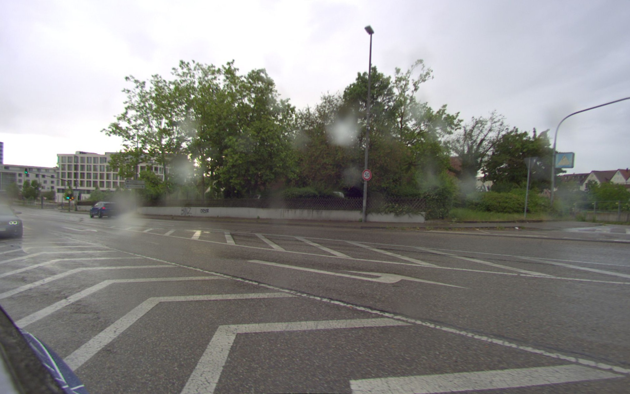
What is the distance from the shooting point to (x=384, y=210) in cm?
1765

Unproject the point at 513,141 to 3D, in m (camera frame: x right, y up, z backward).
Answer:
(14.56, 3.76, -23.40)

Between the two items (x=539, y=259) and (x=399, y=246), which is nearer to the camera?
(x=539, y=259)

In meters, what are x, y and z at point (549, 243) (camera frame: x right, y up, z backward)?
(7.12, -1.38, -9.75)

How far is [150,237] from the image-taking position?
45.6 ft

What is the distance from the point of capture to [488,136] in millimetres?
23016

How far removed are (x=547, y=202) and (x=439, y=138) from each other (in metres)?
8.53

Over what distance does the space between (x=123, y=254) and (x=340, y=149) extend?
12.8m

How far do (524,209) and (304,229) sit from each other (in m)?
11.8

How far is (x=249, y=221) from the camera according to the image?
2237cm

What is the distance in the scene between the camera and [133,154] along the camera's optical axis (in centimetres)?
3547

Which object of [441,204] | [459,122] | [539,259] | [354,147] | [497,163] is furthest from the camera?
[497,163]

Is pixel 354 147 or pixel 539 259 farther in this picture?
pixel 354 147

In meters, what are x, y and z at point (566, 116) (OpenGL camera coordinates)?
(13.65, 4.11, -17.45)

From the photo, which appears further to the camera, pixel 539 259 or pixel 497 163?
pixel 497 163

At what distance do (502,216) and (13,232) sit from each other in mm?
22994

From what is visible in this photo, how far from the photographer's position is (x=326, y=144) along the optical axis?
20.1 m

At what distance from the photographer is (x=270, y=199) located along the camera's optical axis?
25731 millimetres

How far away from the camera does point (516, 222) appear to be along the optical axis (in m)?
16.0

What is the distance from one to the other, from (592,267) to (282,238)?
30.0 feet

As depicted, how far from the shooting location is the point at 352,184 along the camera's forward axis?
63.3ft

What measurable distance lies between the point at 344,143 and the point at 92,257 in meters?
15.1

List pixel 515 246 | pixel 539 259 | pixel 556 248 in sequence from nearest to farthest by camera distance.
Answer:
pixel 539 259
pixel 556 248
pixel 515 246
